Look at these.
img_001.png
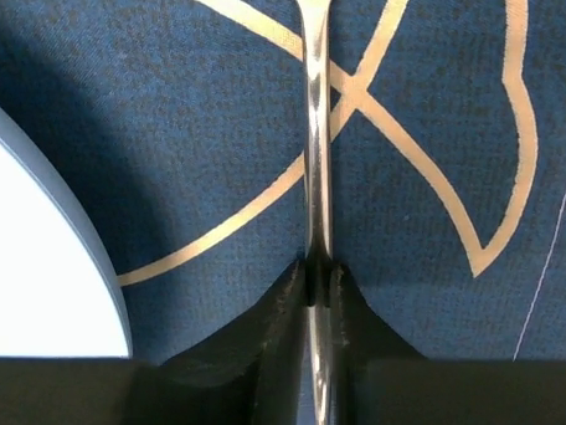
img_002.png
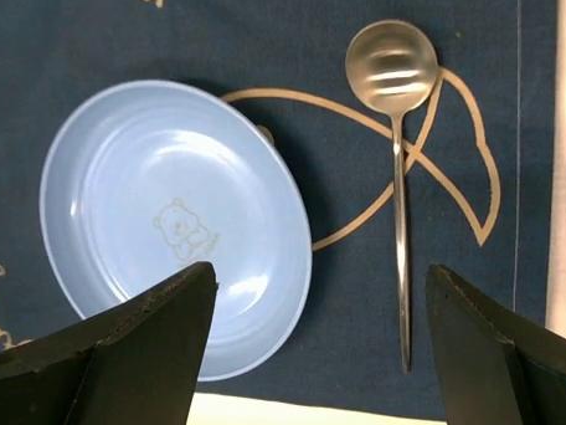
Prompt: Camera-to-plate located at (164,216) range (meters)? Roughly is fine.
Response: 0.35

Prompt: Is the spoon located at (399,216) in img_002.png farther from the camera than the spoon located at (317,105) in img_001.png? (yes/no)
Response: yes

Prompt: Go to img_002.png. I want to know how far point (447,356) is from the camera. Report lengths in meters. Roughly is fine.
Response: 0.12

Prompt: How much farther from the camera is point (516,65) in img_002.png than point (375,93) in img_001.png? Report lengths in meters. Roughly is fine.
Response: 0.13

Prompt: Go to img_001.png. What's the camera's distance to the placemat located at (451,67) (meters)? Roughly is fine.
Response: 0.11

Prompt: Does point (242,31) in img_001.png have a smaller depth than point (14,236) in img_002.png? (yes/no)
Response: yes

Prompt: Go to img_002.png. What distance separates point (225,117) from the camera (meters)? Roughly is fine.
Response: 0.29

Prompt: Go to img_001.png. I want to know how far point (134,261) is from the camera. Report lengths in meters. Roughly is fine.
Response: 0.15

